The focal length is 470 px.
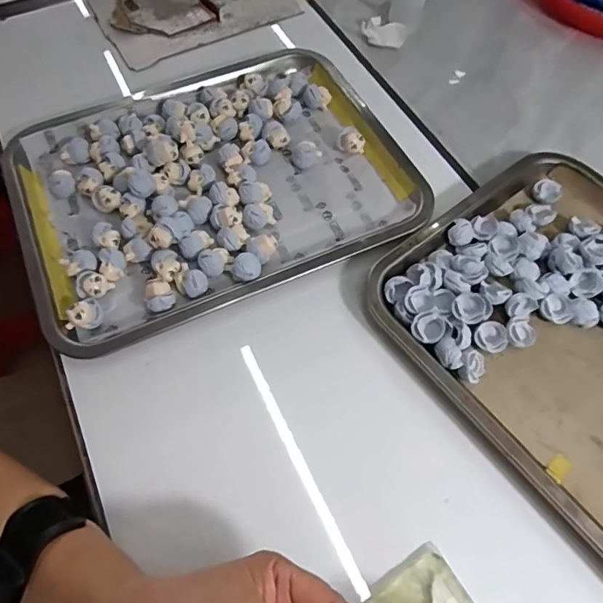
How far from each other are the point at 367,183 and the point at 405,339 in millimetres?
173

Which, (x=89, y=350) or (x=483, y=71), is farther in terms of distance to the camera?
(x=483, y=71)

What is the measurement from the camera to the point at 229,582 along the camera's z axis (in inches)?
9.59

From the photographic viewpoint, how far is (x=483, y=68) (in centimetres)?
53.9

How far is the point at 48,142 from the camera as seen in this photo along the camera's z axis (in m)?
0.491

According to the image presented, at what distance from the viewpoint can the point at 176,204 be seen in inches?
16.74

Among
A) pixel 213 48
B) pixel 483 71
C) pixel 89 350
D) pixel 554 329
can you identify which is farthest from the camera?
pixel 213 48

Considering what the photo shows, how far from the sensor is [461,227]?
415mm

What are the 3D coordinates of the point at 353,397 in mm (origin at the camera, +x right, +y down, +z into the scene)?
(41, 80, 402)

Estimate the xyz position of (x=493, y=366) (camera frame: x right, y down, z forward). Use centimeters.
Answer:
(14.4, 4.9, 37.8)

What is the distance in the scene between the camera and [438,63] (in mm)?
540

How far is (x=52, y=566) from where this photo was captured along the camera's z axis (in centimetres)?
25.4

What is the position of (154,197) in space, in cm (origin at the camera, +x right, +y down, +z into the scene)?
(-13.8, -9.8, 42.2)

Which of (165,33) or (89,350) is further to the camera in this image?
(165,33)

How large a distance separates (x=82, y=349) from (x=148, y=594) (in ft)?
0.609

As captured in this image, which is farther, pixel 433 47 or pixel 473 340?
pixel 433 47

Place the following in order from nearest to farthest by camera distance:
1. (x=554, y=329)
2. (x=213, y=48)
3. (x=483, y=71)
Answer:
(x=554, y=329) → (x=483, y=71) → (x=213, y=48)

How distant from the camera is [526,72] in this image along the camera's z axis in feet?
1.765

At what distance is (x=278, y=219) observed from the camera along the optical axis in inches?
17.11

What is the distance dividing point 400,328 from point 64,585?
10.77 inches

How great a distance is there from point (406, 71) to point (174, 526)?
51.7 cm

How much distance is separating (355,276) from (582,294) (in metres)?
0.181

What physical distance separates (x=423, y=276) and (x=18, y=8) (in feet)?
2.695
